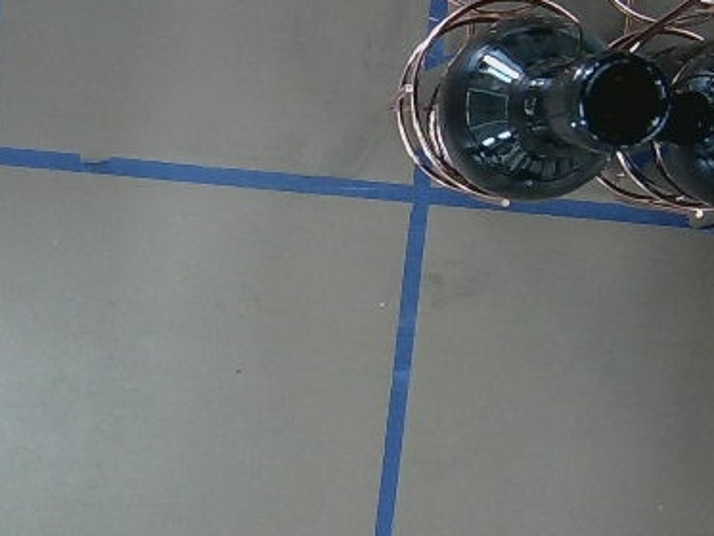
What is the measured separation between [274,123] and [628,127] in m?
0.275

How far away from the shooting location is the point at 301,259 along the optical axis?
19.58 inches

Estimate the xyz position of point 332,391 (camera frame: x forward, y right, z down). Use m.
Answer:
(0.508, -0.014, 0.070)

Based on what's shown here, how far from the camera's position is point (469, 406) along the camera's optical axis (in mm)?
512

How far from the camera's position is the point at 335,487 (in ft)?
1.691

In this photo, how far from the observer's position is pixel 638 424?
0.517 m

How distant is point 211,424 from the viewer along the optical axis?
0.508 meters

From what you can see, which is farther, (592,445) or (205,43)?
(592,445)

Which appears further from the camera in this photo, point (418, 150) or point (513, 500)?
point (513, 500)

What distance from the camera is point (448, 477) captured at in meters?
0.517

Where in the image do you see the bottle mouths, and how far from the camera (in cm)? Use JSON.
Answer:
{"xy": [623, 100], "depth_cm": 24.1}

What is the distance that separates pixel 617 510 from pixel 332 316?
0.202m

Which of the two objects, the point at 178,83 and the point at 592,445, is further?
the point at 592,445

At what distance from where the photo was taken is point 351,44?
0.482 metres

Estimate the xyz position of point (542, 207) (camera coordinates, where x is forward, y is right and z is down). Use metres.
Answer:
(0.498, 0.105, -0.034)

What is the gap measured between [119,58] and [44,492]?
0.250 metres

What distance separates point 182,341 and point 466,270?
16.5cm

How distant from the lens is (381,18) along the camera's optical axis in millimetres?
481
